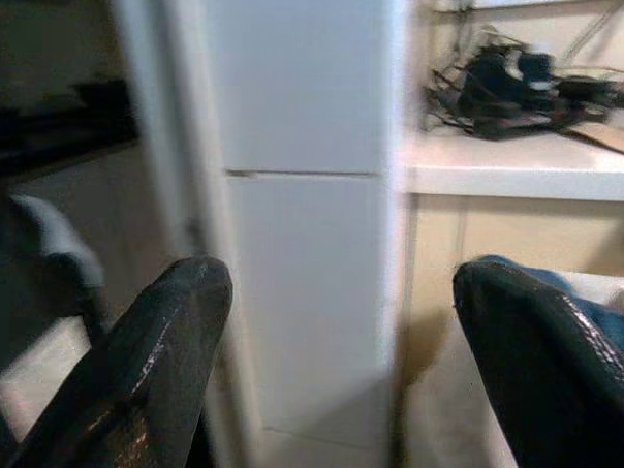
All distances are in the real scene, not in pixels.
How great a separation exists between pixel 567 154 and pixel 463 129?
18.0 centimetres

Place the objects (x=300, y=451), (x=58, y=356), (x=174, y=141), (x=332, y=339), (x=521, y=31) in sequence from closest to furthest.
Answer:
(x=58, y=356)
(x=174, y=141)
(x=332, y=339)
(x=300, y=451)
(x=521, y=31)

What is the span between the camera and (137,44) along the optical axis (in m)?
0.278

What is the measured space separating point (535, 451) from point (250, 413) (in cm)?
43.5

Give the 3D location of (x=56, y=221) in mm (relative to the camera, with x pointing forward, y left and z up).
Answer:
(278, 171, 8)

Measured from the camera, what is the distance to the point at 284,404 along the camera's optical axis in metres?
0.451

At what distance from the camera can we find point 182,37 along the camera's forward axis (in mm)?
272

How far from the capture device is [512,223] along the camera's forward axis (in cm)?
54.2

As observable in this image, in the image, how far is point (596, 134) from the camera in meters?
0.602

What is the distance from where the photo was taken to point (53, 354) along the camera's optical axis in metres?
0.255

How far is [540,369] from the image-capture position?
0.222 feet

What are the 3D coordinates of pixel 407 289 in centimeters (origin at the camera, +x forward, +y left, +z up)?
(60.7, -13.8, -8.1)

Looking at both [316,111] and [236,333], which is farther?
[236,333]

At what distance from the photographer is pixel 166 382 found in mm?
65

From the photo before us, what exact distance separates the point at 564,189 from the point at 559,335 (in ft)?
1.699

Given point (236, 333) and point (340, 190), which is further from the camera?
point (236, 333)

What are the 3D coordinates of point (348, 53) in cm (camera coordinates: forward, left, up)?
(26.5, -2.3, 11.4)

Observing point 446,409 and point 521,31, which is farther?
point 521,31

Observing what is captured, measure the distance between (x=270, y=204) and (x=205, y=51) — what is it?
0.118m

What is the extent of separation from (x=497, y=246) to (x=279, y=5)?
0.434 meters

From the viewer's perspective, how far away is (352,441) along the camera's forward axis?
1.518 ft

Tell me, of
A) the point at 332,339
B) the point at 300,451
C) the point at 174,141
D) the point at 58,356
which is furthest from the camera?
the point at 300,451

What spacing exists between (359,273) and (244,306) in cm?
11.4
